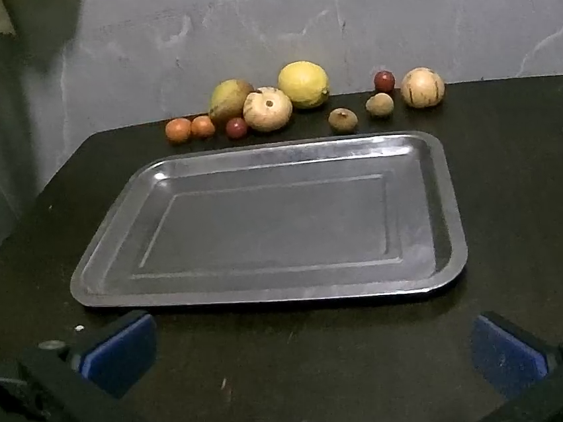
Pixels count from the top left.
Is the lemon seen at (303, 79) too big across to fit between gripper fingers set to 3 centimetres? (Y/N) Y
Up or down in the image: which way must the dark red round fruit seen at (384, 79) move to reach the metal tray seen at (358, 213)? down
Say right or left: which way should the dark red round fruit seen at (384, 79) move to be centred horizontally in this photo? left
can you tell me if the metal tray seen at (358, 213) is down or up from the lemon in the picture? down
